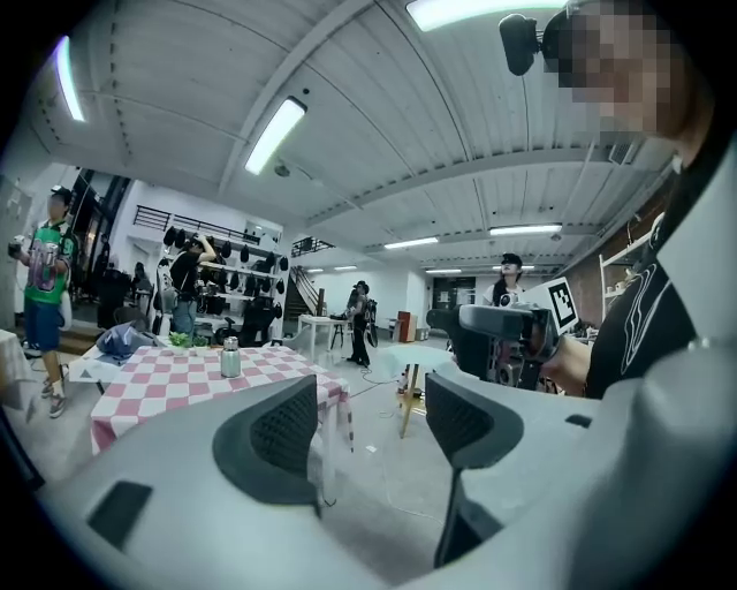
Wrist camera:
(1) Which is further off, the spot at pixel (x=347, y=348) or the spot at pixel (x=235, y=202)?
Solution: The spot at pixel (x=347, y=348).
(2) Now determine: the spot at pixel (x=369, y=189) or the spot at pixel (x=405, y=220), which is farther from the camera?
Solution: The spot at pixel (x=405, y=220).
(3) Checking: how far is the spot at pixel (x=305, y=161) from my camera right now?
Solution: 1.90m.
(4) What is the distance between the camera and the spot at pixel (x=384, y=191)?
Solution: 2.37m.
